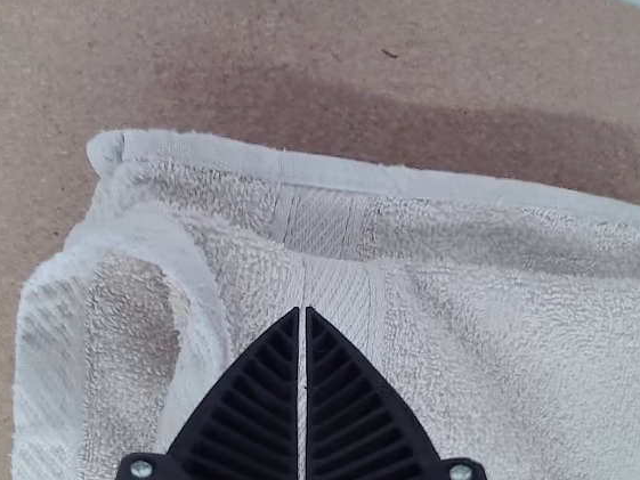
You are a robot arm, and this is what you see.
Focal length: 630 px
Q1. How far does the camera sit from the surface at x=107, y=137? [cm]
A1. 19.1 centimetres

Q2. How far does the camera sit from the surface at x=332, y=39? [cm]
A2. 20.9 centimetres

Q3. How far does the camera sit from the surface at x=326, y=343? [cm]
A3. 13.6 centimetres

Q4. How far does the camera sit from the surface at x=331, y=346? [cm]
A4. 13.5 centimetres

